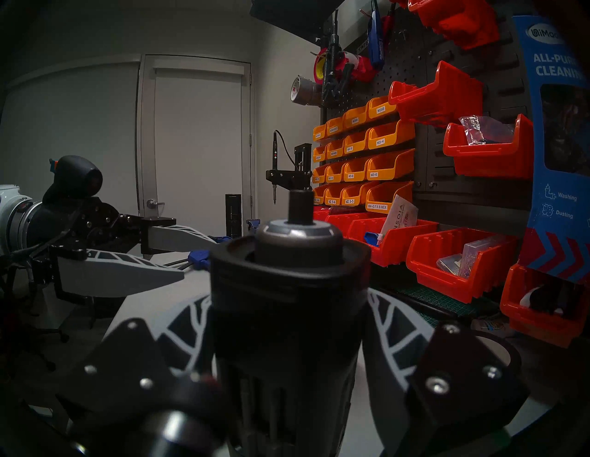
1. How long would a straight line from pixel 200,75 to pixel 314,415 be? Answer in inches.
That's roughly 106.1 in.
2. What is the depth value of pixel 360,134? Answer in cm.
Estimated at 60.9 cm.
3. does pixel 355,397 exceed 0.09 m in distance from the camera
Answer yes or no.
Yes
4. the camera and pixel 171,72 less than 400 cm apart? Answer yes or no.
Yes
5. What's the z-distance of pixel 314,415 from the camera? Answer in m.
Around 0.073 m.
